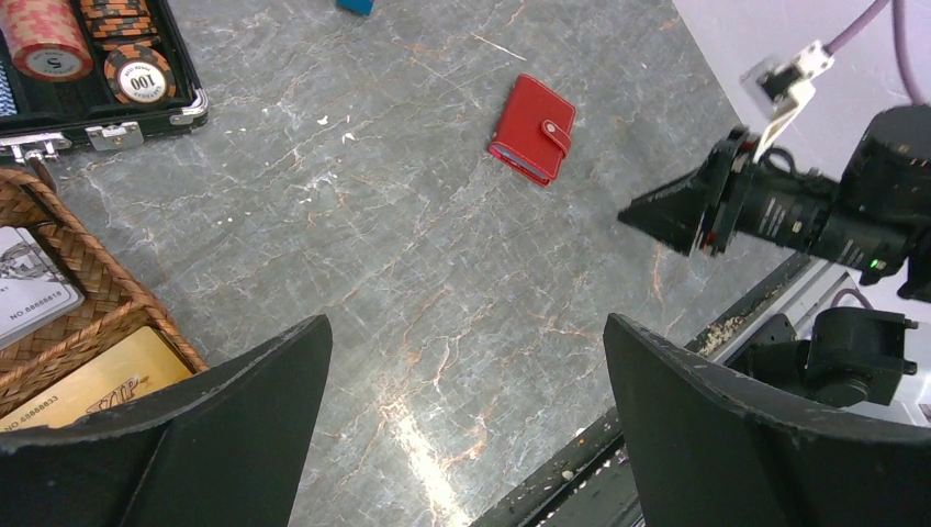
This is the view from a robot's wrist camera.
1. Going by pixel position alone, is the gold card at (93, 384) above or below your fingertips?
below
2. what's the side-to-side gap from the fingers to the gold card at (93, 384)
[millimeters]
left by 215 millimeters
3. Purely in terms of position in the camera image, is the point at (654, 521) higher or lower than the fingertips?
lower
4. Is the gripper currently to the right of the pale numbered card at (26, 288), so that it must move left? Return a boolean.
true
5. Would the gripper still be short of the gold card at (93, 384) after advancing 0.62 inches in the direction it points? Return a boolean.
true
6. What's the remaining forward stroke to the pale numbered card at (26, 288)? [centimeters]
8.2 centimeters
